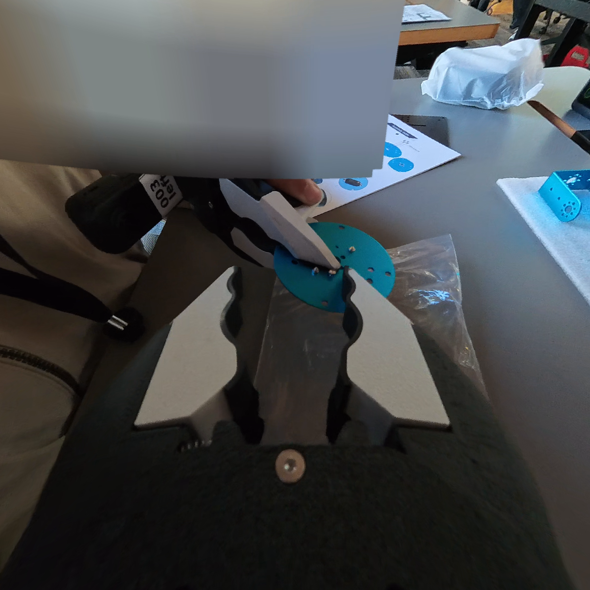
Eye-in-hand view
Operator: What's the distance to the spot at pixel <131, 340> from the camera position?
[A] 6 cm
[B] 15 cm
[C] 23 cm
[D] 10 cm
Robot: [C] 23 cm
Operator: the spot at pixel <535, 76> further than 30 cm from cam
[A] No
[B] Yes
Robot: [B] Yes
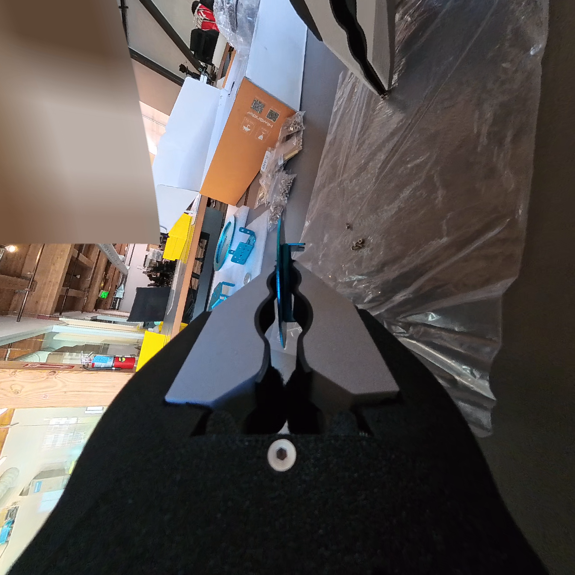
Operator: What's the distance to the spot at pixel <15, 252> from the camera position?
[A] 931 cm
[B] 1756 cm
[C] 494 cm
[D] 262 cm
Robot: [C] 494 cm
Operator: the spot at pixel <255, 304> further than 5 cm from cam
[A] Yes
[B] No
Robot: [A] Yes
